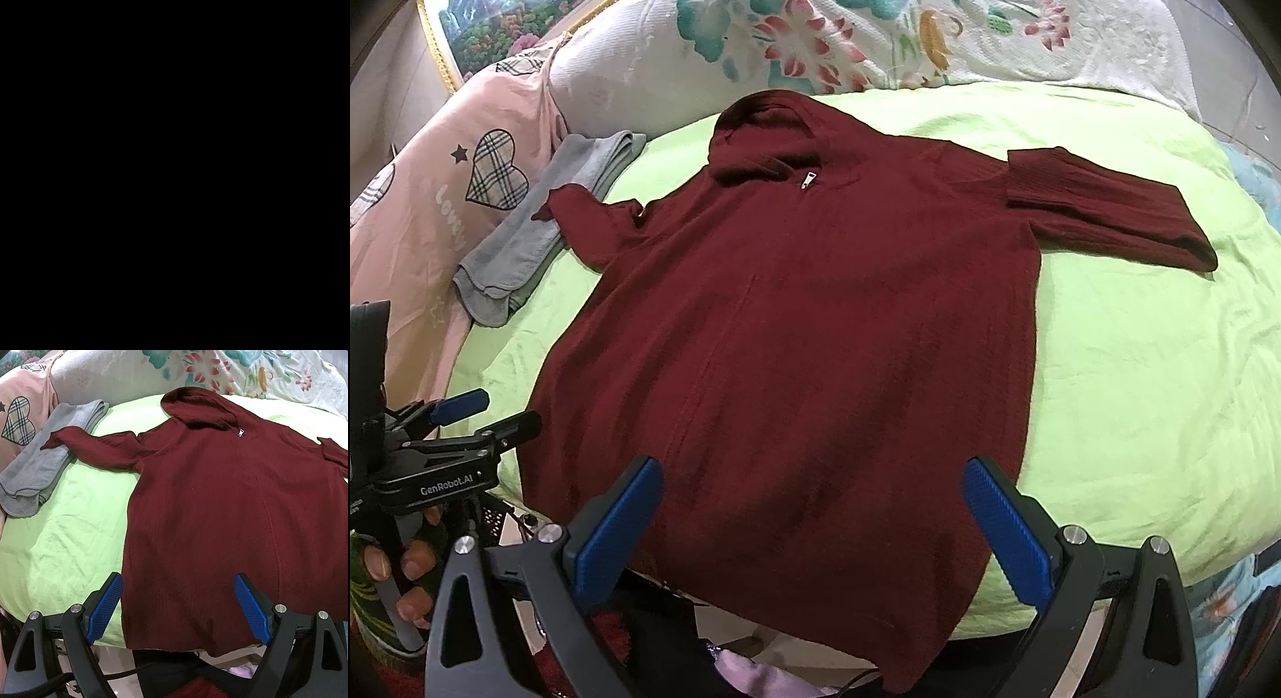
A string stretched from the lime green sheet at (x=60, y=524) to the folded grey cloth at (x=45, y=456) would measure 27.6 centimeters.
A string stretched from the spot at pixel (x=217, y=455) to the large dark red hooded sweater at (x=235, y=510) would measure 14.0 centimeters.
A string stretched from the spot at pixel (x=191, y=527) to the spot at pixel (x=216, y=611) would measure 10.7 centimeters.
